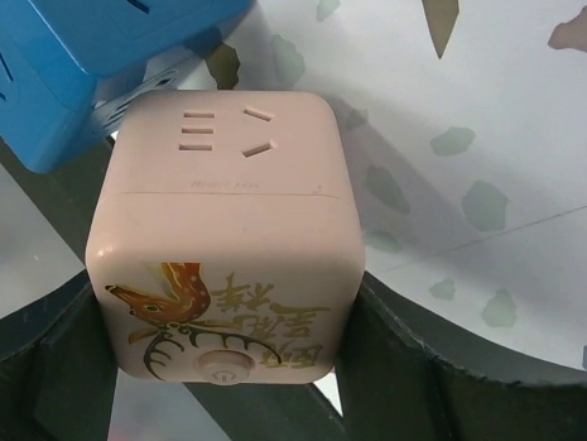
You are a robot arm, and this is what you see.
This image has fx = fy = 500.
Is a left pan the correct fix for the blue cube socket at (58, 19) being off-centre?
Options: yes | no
yes
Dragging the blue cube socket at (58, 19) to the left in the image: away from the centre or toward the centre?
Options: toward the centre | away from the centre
away from the centre
